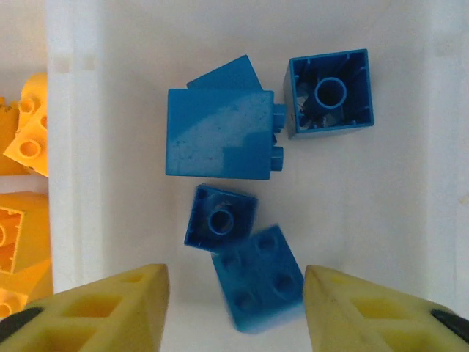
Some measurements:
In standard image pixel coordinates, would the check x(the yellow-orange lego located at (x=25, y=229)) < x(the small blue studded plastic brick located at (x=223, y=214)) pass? Yes.
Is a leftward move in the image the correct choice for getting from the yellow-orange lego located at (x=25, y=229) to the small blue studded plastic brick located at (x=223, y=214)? No.
